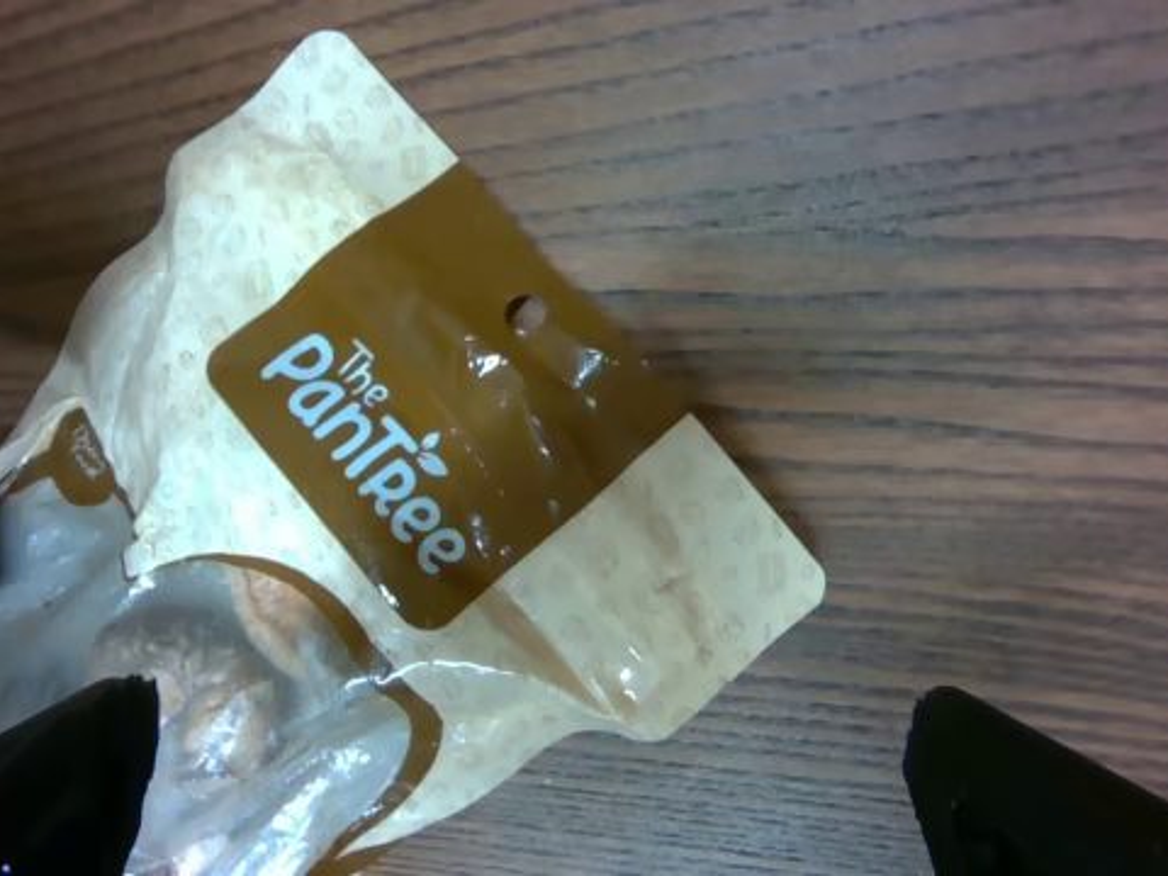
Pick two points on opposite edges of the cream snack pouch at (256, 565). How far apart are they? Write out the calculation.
Physical size ≈ 13.8 cm
Edges: (63, 347), (467, 805)
Apparent size = √((467 - 63)² + (805 - 347)²) = 611 px
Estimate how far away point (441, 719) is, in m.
0.15
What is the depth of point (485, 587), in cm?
14.5
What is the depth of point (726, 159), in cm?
15.2
